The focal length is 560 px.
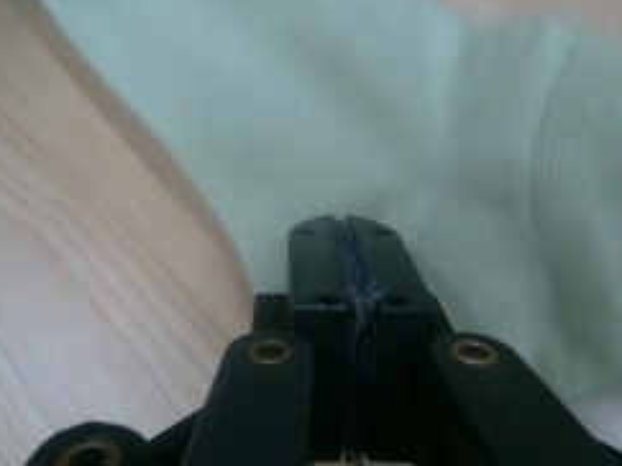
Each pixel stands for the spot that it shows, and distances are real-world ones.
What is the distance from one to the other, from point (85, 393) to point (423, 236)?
0.245 feet

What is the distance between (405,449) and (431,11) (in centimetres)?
10.2

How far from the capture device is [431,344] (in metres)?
0.074

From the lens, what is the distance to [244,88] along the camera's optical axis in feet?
0.365

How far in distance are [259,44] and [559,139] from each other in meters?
0.061

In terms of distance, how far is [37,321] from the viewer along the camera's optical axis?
4.60 inches

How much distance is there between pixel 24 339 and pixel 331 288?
0.246 ft

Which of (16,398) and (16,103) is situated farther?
(16,103)

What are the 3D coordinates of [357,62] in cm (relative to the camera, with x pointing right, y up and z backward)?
(0.9, 3.3, -10.9)

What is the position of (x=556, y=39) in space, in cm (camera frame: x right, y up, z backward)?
(4.7, 3.7, -11.0)

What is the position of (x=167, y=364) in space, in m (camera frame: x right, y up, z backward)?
(-0.030, -0.027, -0.114)

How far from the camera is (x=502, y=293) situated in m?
0.091

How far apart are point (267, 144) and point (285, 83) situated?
1.5 centimetres

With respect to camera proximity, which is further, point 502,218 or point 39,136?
point 39,136

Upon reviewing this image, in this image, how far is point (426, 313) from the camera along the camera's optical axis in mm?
74

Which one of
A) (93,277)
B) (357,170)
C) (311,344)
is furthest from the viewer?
(93,277)

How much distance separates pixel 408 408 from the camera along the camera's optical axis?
0.077 meters

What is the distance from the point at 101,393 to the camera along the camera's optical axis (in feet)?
0.367

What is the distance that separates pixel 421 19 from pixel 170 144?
0.067 metres

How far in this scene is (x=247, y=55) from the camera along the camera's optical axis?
115 mm

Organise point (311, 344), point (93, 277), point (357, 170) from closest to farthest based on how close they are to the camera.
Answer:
point (311, 344) → point (357, 170) → point (93, 277)

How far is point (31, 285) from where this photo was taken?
0.120m

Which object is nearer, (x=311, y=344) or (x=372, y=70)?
(x=311, y=344)
